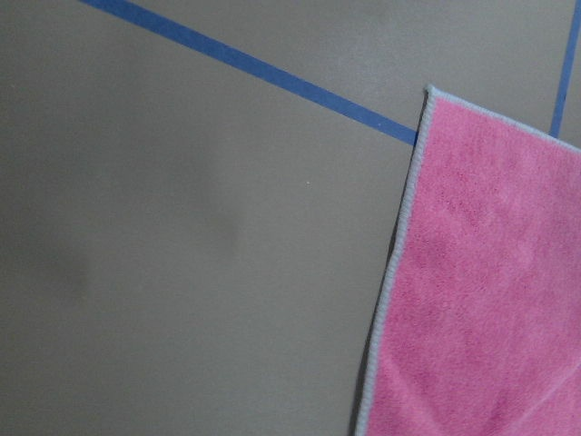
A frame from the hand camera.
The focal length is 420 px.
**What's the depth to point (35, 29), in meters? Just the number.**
0.20

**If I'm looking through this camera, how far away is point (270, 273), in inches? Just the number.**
10

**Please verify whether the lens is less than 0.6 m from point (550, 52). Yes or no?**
yes

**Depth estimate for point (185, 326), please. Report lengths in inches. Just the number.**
9

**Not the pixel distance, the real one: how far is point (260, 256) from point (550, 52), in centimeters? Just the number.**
28

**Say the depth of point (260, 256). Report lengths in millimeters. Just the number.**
247

